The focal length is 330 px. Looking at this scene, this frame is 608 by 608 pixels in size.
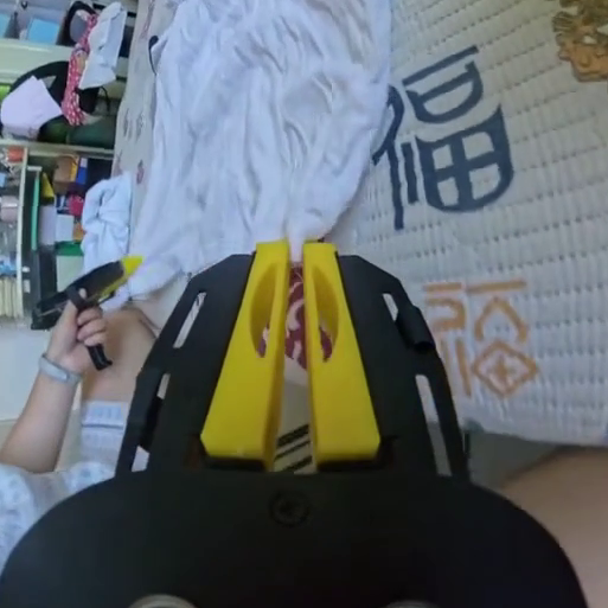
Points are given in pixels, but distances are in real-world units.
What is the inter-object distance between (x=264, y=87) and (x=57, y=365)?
48.3 centimetres

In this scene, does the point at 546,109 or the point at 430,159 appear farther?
the point at 430,159

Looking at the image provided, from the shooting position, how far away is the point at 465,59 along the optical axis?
0.128m

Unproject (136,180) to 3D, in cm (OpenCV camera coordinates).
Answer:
(-34.4, -24.3, 59.9)

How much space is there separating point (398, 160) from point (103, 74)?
1.550 meters

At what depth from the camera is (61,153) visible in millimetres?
1840

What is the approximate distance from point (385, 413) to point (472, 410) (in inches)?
5.11

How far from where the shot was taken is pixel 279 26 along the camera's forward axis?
0.220 metres

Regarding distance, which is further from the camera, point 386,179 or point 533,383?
point 386,179

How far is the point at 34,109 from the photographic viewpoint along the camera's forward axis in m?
1.217

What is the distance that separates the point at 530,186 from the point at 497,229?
25mm

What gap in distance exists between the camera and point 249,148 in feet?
0.881

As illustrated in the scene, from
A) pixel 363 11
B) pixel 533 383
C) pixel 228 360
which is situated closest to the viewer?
pixel 228 360

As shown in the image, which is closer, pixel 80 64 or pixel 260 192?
pixel 260 192

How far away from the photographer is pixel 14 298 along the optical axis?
176.3 centimetres

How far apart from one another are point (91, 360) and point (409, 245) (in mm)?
491

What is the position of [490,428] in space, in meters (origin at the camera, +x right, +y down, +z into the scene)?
(0.100, 0.070, 0.161)

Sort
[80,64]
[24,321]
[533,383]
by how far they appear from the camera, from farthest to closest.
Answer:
[24,321] > [80,64] > [533,383]

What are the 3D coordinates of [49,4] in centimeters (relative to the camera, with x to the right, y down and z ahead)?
(-202.6, -224.6, 142.2)

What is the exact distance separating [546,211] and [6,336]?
123.43 inches

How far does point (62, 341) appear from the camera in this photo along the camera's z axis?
1.385ft

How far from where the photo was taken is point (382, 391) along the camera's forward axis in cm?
7.3

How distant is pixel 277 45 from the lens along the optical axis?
22.5 cm
